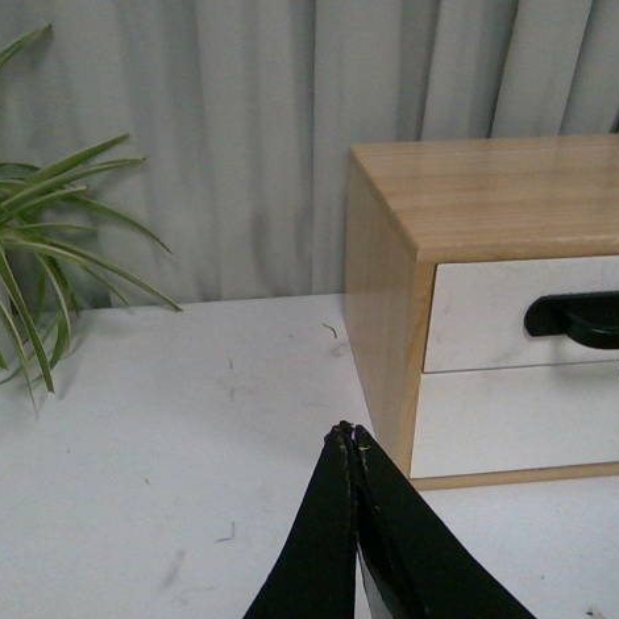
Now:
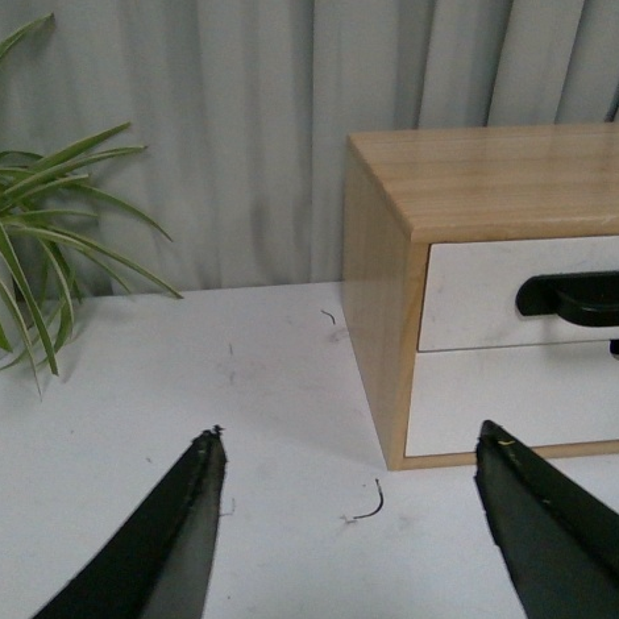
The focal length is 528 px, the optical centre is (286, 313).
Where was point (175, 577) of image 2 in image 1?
on the gripper
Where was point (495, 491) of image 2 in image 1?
on the gripper
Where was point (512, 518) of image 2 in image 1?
on the gripper
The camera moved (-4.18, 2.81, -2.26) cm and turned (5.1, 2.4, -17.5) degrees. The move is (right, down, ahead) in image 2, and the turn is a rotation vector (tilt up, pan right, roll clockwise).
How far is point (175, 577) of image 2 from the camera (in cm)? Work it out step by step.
In image 1: it moves with the camera, so can't triangulate
Depth ≈ 7.1 cm
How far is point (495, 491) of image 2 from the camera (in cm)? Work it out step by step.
In image 1: it moves with the camera, so can't triangulate
Depth ≈ 9.1 cm
